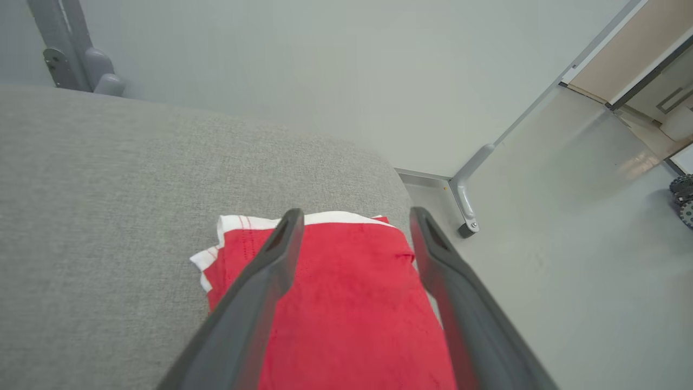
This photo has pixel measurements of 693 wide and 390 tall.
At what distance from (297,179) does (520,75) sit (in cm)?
61.1

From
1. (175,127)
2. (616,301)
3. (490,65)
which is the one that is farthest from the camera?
(616,301)

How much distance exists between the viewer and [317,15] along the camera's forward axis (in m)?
0.477

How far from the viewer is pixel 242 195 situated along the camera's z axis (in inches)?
9.39

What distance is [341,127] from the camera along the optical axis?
26.82 inches

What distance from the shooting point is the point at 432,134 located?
720mm

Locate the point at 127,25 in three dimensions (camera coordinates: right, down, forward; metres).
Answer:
(-0.390, -0.303, 0.459)

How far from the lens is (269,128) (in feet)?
1.020

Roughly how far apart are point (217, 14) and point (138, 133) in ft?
1.136

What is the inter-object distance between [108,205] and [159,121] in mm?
104

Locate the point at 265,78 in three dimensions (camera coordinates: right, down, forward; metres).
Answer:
(-0.170, -0.245, 0.565)

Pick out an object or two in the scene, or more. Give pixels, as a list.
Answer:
- folded garment (346, 325)

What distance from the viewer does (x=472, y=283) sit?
0.071 m

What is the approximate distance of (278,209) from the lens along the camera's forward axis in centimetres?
24.4

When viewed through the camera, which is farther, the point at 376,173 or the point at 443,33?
the point at 443,33

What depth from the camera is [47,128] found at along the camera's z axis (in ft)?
0.682

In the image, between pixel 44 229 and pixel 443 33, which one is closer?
pixel 44 229
